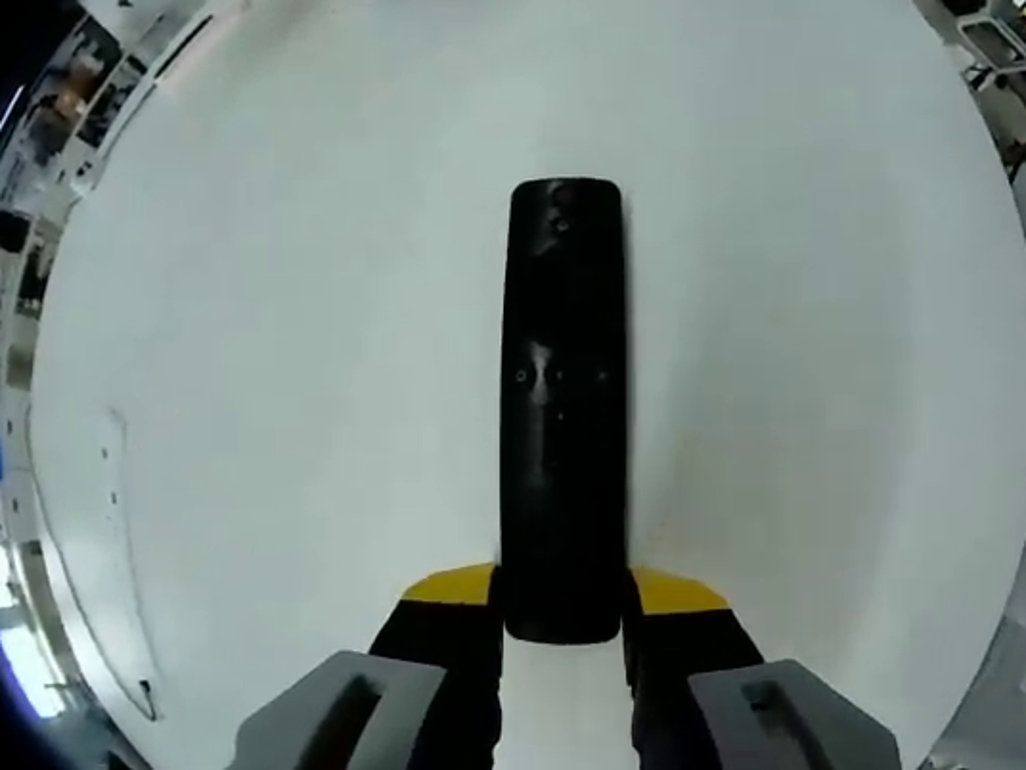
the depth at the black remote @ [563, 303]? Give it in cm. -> 11.3 centimetres
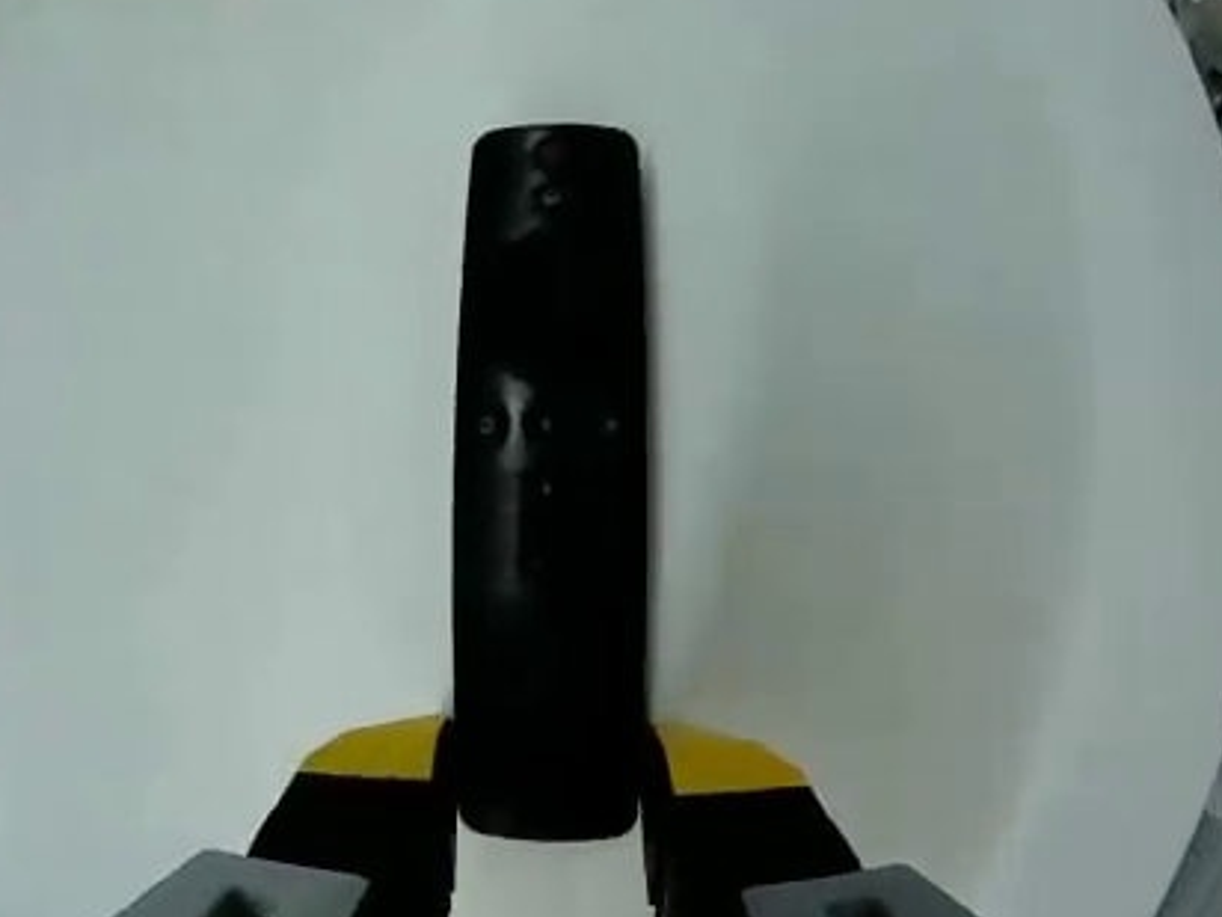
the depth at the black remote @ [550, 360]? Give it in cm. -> 11.1 centimetres
